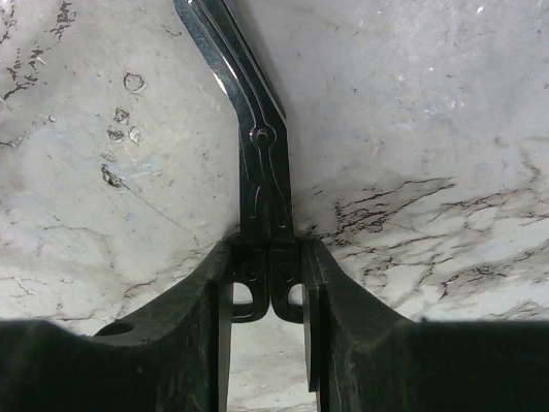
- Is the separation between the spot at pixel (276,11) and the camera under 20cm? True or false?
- true
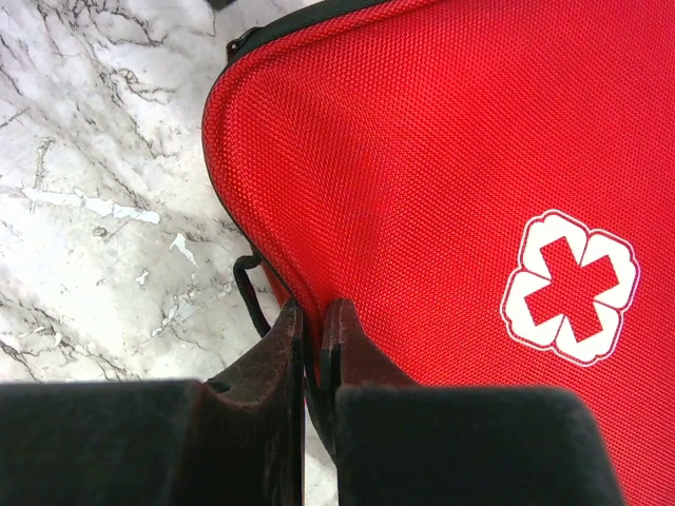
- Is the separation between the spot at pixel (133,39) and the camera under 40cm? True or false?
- true
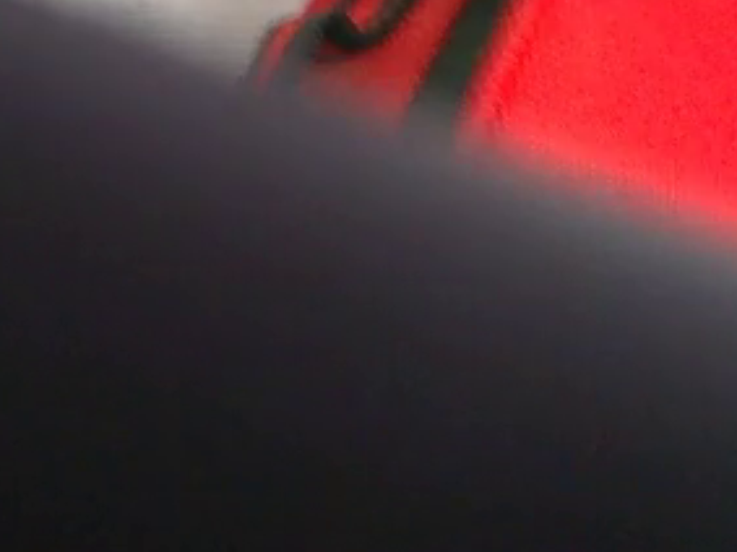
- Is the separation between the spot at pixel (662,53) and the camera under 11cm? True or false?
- false
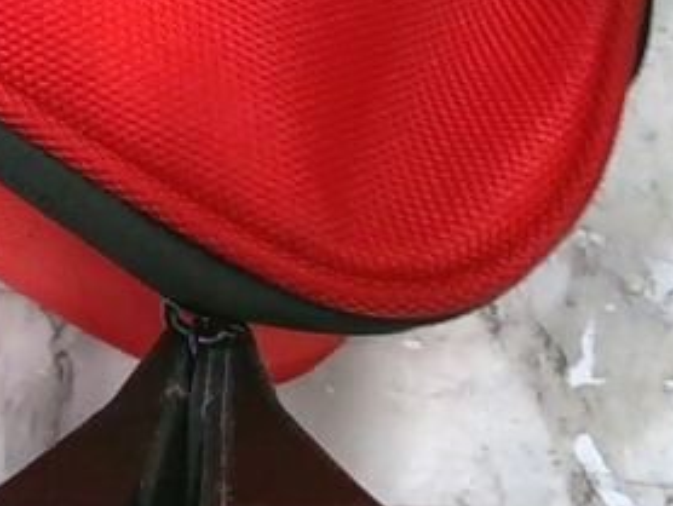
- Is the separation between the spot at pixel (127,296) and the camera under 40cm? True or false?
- true
